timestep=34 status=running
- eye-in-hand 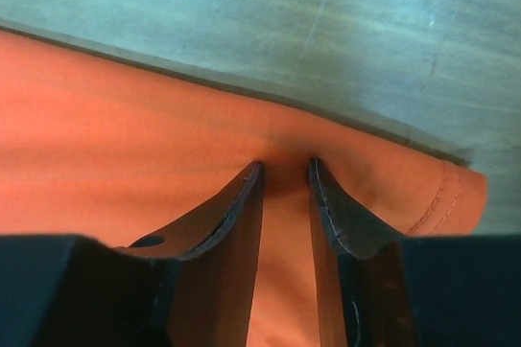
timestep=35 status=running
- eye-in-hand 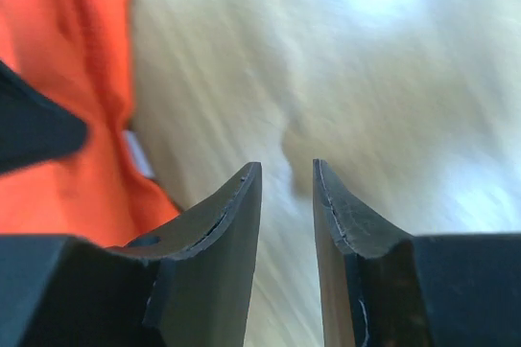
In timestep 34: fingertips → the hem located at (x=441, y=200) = 6 cm
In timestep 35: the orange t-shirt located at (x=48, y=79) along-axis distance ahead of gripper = 4 cm
